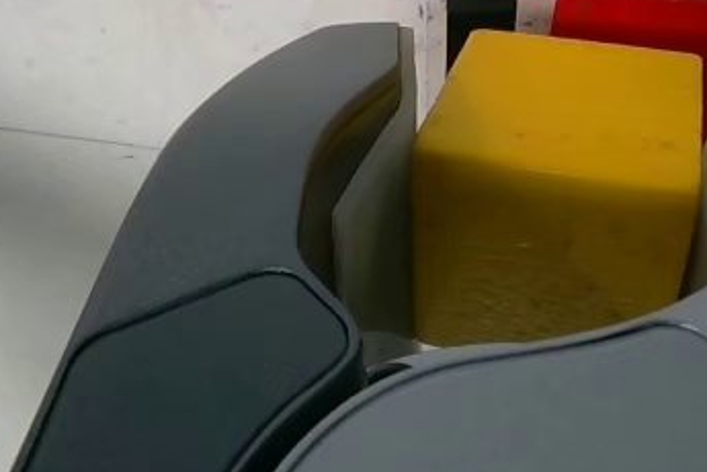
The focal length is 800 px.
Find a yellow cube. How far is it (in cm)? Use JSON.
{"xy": [556, 148], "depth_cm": 10.8}
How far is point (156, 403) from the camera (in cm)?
6.6
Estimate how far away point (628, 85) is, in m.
0.12
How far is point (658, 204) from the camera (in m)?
0.10
